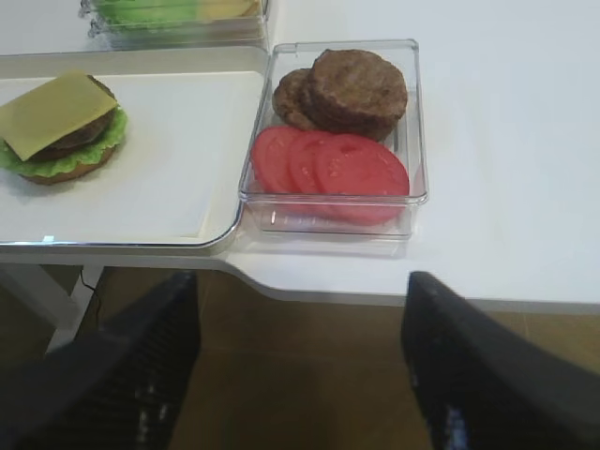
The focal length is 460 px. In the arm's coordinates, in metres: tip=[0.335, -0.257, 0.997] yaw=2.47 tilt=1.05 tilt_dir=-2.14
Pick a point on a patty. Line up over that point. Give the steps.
Patty: pixel (286, 96)
Going straight down, the gripper lands at: (349, 447)
Offset right in the image ≈ -0.036 m
Offset up in the image ≈ 0.272 m
Image right, in the arm's axes = (cos(yaw), sin(yaw)) = (cos(2.47), sin(2.47)) = (-0.783, 0.622)
Image up, in the arm's axes = (-sin(yaw), cos(yaw)) = (-0.622, -0.783)
Move = offset right * image right + offset up * image up = -0.036 * (-0.783, 0.622) + 0.272 * (-0.622, -0.783) = (-0.141, -0.235) m
Target = tip + move = (0.335, -0.257) + (-0.141, -0.235) = (0.194, -0.492) m
Length of the move = sqrt((-0.141)^2 + (-0.235)^2) = 0.274 m
Already lined up (within 0.02 m)? 0.274 >= 0.02, so no
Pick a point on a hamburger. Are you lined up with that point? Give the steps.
Hamburger: pixel (63, 128)
Going straight down, the gripper lands at: (349, 447)
Offset right in the image ≈ -0.227 m
Offset up in the image ≈ 0.242 m
Image right, in the arm's axes = (cos(yaw), sin(yaw)) = (cos(2.47), sin(2.47)) = (-0.783, 0.622)
Image up, in the arm's axes = (-sin(yaw), cos(yaw)) = (-0.622, -0.783)
Move = offset right * image right + offset up * image up = -0.227 * (-0.783, 0.622) + 0.242 * (-0.622, -0.783) = (0.027, -0.331) m
Target = tip + move = (0.335, -0.257) + (0.027, -0.331) = (0.362, -0.588) m
Length of the move = sqrt(0.027^2 + (-0.331)^2) = 0.332 m
Lined up (within 0.02 m)? 0.332 >= 0.02, so no
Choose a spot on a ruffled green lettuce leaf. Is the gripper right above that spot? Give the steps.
Ruffled green lettuce leaf: pixel (90, 155)
Going straight down, the gripper lands at: (349, 447)
Offset right in the image ≈ -0.212 m
Offset up in the image ≈ 0.233 m
Image right, in the arm's axes = (cos(yaw), sin(yaw)) = (cos(2.47), sin(2.47)) = (-0.783, 0.622)
Image up, in the arm's axes = (-sin(yaw), cos(yaw)) = (-0.622, -0.783)
Move = offset right * image right + offset up * image up = -0.212 * (-0.783, 0.622) + 0.233 * (-0.622, -0.783) = (0.021, -0.314) m
Target = tip + move = (0.335, -0.257) + (0.021, -0.314) = (0.356, -0.571) m
Length of the move = sqrt(0.021^2 + (-0.314)^2) = 0.315 m
Lined up (within 0.02 m)? 0.315 >= 0.02, so no
